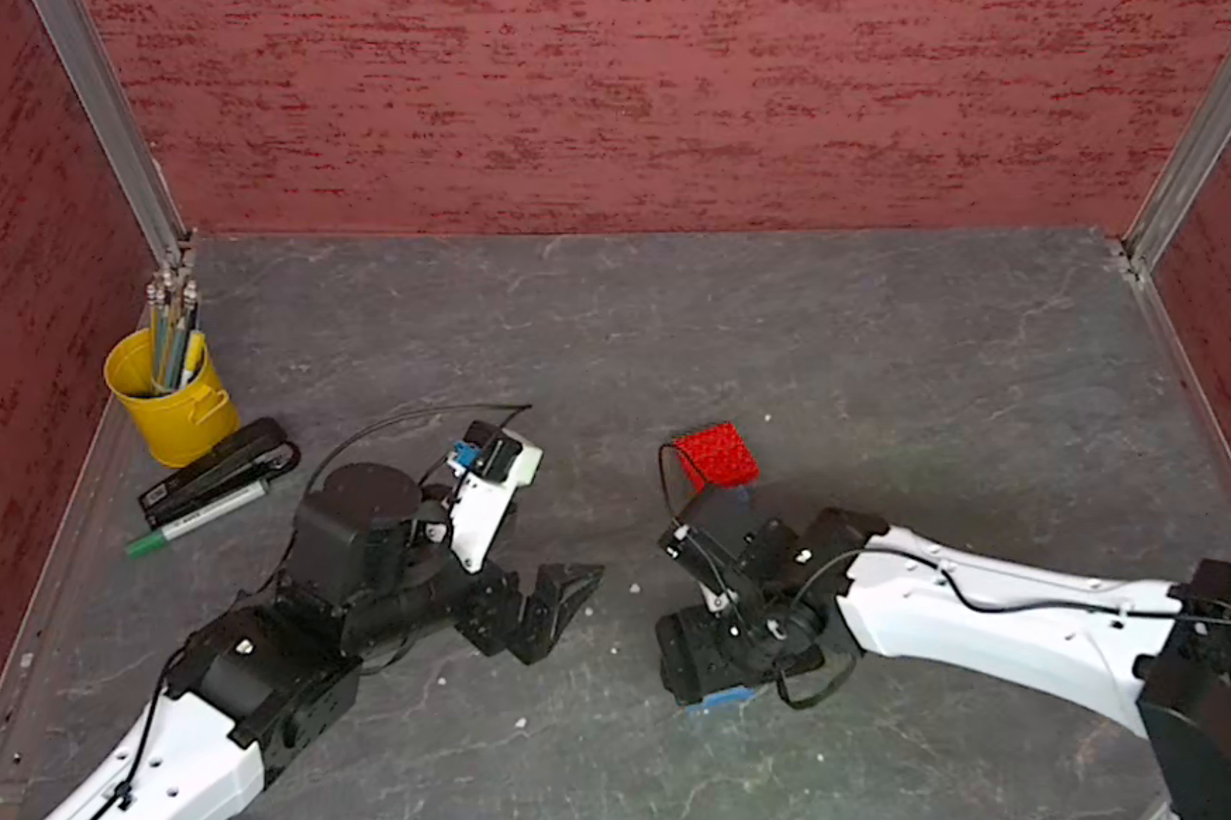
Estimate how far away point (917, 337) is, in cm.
115.2
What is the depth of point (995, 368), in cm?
112.2
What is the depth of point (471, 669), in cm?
90.4
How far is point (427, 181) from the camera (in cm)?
119.7
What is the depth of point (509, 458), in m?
0.663
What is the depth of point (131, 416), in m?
0.982
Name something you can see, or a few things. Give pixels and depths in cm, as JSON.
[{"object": "pencils in cup", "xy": [176, 337], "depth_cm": 95.6}, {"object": "yellow pencil cup", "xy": [179, 426], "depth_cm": 98.2}]
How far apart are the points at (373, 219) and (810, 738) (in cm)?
77.3
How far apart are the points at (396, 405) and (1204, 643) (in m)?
0.781
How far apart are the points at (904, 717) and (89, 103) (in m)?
1.013
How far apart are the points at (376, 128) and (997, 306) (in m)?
0.736
